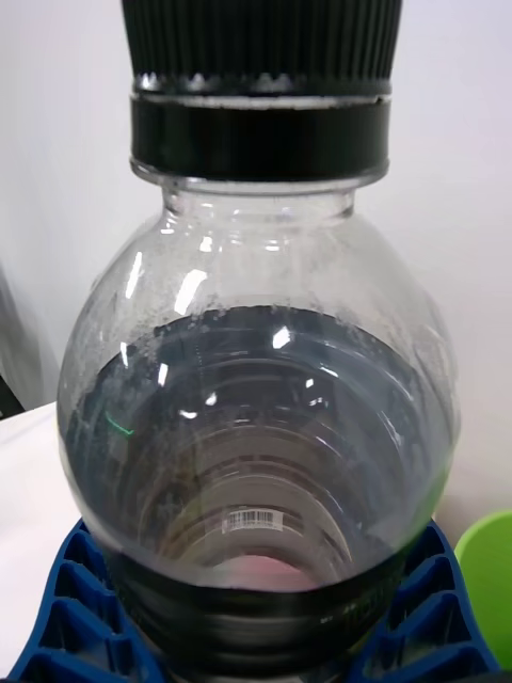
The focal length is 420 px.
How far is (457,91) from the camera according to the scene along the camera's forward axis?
0.944ft

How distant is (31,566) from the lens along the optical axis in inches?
21.70

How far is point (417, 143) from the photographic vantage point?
0.32 metres

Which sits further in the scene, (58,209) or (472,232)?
(58,209)

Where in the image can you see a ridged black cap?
[259, 86]

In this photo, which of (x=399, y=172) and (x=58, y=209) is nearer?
(x=399, y=172)

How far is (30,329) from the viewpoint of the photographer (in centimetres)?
141.8

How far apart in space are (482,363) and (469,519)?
0.526 ft

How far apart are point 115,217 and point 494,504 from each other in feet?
2.34

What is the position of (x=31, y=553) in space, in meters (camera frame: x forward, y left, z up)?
(0.571, 0.303, -0.287)

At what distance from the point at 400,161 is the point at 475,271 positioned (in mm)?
106

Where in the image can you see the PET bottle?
(257,428)

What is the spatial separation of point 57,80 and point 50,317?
0.65 metres

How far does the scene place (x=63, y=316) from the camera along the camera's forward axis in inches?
44.55

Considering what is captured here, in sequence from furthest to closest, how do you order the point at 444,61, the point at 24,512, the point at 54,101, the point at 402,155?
the point at 54,101, the point at 24,512, the point at 402,155, the point at 444,61

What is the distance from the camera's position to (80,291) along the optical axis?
988mm

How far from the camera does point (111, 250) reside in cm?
81.2

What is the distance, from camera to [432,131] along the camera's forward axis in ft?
1.01

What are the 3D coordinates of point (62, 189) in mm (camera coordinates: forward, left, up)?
(882, 401, 329)
